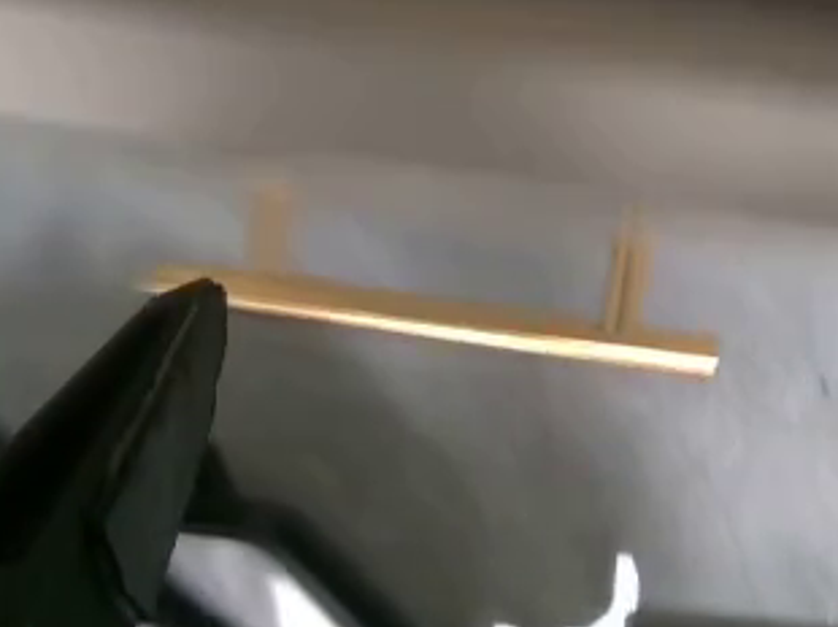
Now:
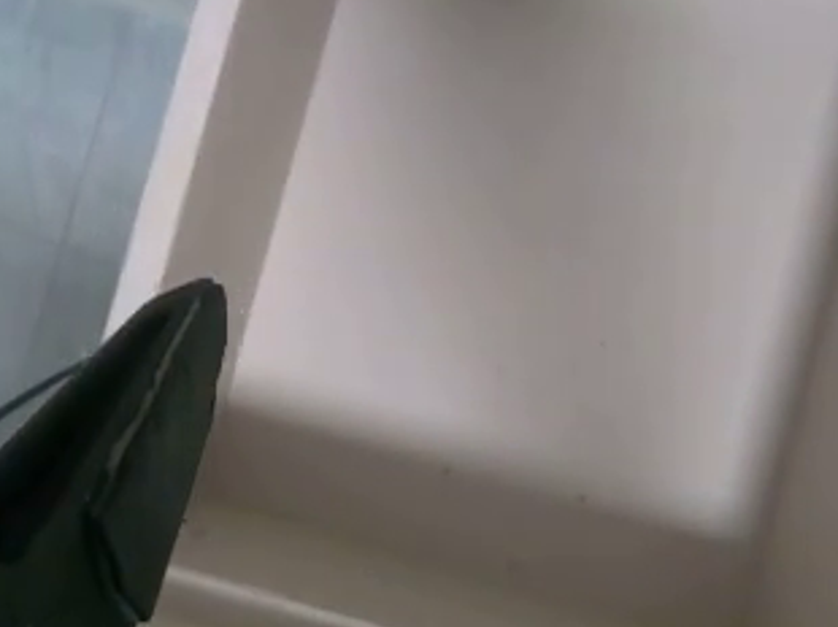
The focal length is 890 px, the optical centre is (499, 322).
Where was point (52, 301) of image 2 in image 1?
out of view
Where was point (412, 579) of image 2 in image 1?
out of view
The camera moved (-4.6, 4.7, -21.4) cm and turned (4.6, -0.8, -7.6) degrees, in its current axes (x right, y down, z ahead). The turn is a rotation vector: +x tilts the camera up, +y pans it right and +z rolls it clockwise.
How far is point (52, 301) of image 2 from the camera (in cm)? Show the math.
In image 1: out of view, so can't triangulate
Depth ≈ 90.5 cm
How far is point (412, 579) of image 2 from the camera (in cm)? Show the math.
In image 1: out of view, so can't triangulate
Depth ≈ 45.8 cm
